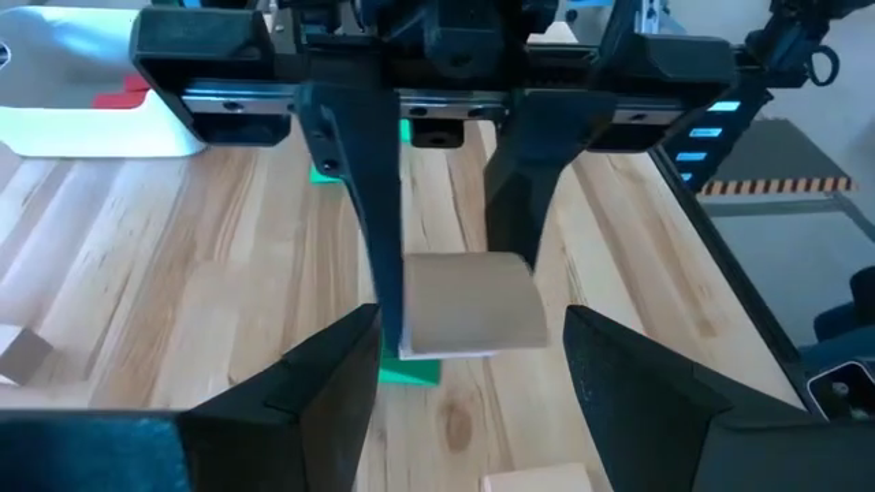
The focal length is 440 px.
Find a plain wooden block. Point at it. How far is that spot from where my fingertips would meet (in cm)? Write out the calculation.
Where the fingertips would meet: at (481, 327), depth ≈ 11.0 cm
Plain wooden block: at (475, 316), depth ≈ 12.0 cm
Forward = object depth − fingertip depth = 12.0 − 11.0 = 1.0 cm
Right of the fingertips ≈ -0.1 cm
Down from the fingertips ≈ -0.1 cm
Distance = √(forward² + right² + down²) = √(1.0² + (-0.1)² + (-0.1)²) = 1.0 cm
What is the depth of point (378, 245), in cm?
12.8
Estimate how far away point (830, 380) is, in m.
0.294
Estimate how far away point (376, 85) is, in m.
0.126
